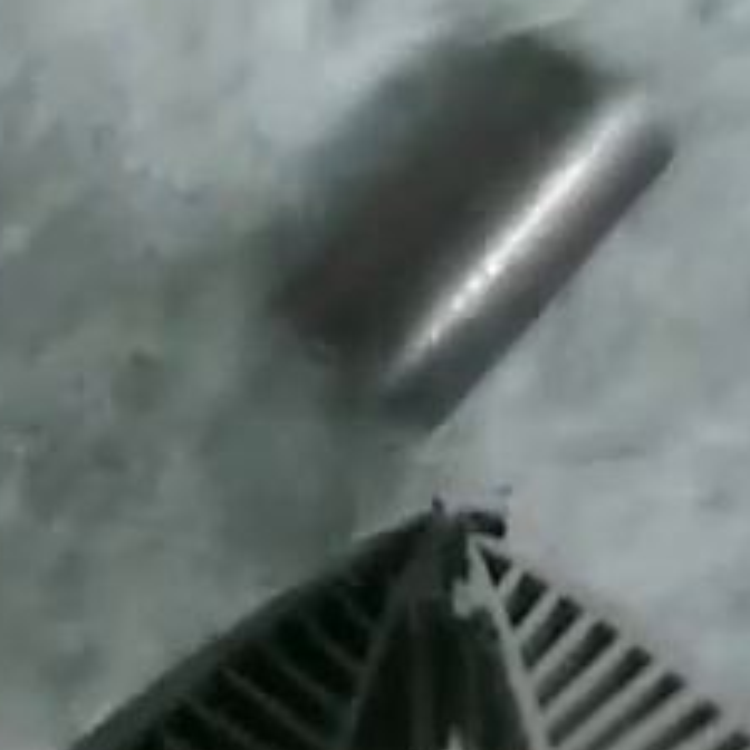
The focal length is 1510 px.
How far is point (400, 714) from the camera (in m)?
0.114
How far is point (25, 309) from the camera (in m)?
0.145
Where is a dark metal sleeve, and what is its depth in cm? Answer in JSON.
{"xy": [477, 202], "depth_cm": 13.0}
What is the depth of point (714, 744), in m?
0.097
